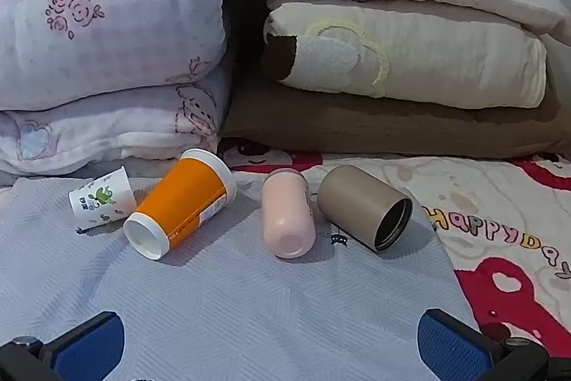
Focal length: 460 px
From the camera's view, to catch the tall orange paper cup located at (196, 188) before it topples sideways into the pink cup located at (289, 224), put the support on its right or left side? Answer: right
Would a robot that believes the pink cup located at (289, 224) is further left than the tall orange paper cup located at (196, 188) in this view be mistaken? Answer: yes
